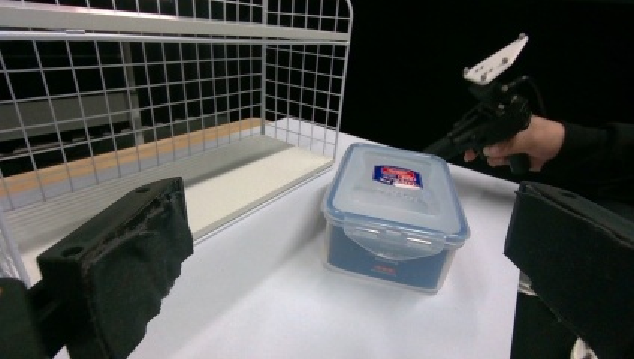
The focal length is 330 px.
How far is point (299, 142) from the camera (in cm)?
60.2
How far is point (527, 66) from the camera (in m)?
0.634
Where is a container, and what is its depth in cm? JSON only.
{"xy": [394, 213], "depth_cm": 28.7}
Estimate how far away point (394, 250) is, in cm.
27.9
